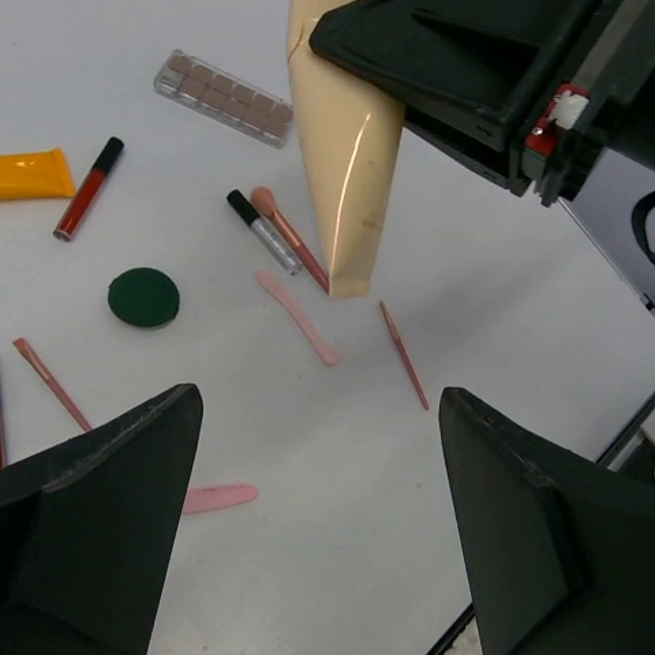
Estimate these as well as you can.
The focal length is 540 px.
[request] A box must be placed so both the beige tube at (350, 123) and the palette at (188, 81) are to its left in the image. Which one should it sit just beside, the palette or the beige tube?
[reply] the beige tube
[request] If the rule is 'grab the palette unless it is farther from the camera than the beige tube', should the palette be grabbed?
[reply] no
[request] Suppose the robot spins its wrist half a turn around the camera's viewing axis. Would the palette then appear right or left of the beige tube?
[reply] right
